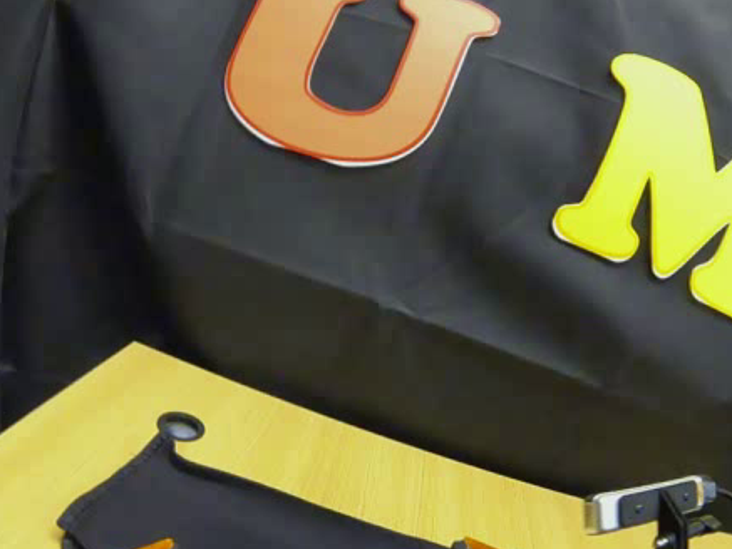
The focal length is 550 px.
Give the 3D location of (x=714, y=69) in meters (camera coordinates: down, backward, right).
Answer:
(-0.321, -0.547, 0.453)

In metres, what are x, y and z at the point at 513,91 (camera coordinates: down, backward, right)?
(-0.251, -0.589, 0.175)

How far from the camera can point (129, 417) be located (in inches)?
20.48

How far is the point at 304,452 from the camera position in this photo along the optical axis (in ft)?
1.905

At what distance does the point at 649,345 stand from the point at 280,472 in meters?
0.484

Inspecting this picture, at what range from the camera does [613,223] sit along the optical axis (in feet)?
1.961

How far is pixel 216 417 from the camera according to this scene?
1.923ft

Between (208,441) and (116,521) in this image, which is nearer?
(116,521)

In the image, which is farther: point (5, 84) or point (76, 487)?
point (5, 84)

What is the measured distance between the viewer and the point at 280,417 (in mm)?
642

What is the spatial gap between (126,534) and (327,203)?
0.458m

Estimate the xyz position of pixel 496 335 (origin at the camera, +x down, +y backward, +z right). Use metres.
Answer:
(0.082, -0.636, 0.160)

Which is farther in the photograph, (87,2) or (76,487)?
(87,2)

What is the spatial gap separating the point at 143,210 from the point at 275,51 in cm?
28.7

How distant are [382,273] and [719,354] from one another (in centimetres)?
47.1

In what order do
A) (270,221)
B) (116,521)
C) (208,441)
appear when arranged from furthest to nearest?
1. (270,221)
2. (208,441)
3. (116,521)

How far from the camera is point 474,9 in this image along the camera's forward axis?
0.577m

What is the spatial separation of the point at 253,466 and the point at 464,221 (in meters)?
0.391

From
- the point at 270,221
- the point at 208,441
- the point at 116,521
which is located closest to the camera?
the point at 116,521

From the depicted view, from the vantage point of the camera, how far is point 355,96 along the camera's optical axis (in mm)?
609

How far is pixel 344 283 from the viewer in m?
0.645

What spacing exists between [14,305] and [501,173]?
2.446ft

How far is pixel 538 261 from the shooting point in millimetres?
614
